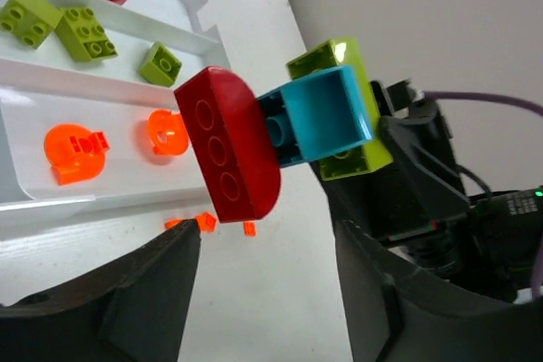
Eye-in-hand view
Which side of the lime brick @ 28,16 is its far side from the gripper, left or right, as the camera sees it?
left

Swiping the lime brick @ 28,16 toward the gripper: left or right, from the camera's view?
right

